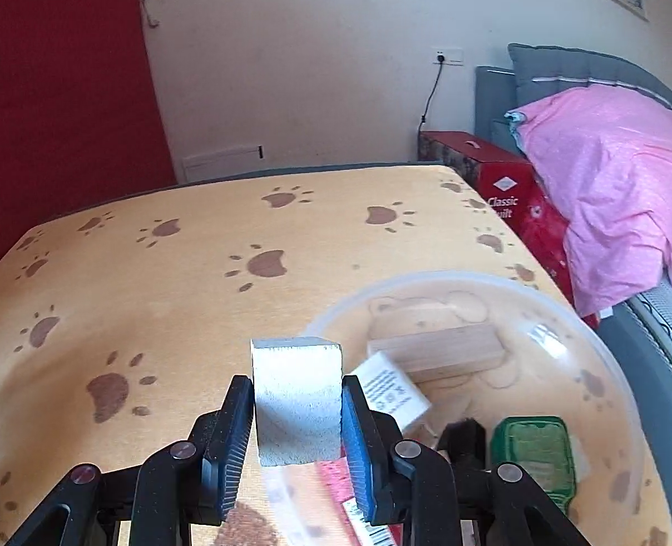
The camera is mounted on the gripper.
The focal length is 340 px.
camera depth of the surface at (11, 217): 440 mm
the small white box at (394, 394) range from camera: 170 mm
depth of the green case at (538, 455): 127 mm
depth separation the white foam block at (296, 400) to the red carton at (508, 194): 1108 mm
depth at the wooden block at (441, 352): 210 mm
the surface at (215, 345) depth: 238 mm
